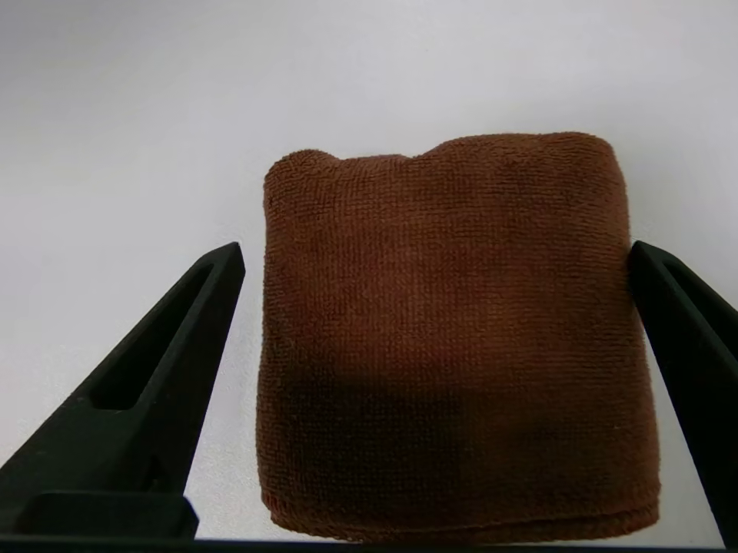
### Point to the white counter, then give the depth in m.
<48, 153>, 0.188m

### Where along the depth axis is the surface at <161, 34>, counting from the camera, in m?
Depth: 0.199m.

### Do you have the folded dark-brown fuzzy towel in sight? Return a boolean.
true

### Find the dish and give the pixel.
This photo doesn't show any dish.

